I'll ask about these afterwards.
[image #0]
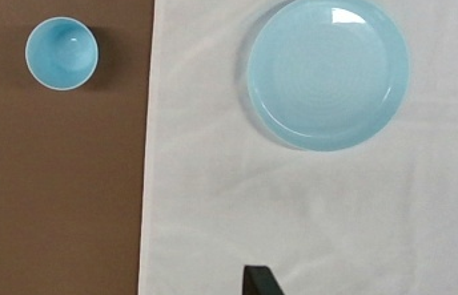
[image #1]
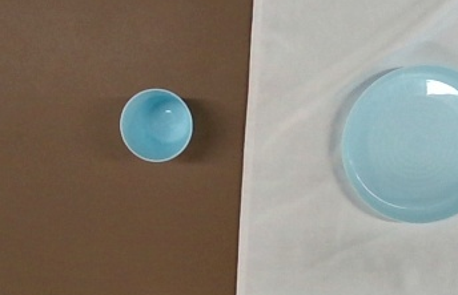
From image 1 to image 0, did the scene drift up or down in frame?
up
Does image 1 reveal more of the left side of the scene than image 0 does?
yes
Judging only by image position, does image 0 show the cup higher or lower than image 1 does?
higher
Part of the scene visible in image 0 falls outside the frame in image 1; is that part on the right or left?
right
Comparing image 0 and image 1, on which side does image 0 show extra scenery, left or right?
right
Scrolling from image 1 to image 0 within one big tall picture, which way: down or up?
down
